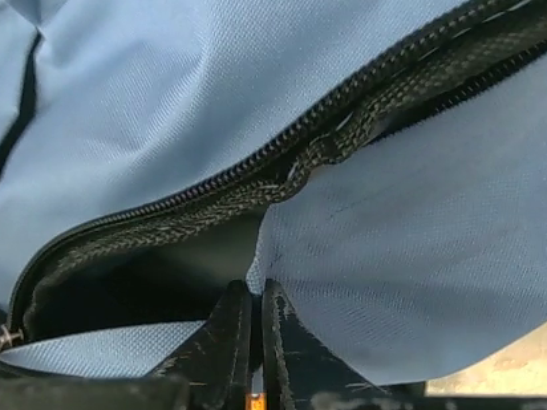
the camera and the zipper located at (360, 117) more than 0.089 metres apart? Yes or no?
yes
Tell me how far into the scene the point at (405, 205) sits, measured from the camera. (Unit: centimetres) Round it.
17 centimetres
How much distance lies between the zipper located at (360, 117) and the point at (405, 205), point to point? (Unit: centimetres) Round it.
4 centimetres
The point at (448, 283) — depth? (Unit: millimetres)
179 millimetres
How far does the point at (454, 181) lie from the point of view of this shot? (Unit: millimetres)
172 millimetres
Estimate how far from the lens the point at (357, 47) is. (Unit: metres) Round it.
0.19 metres
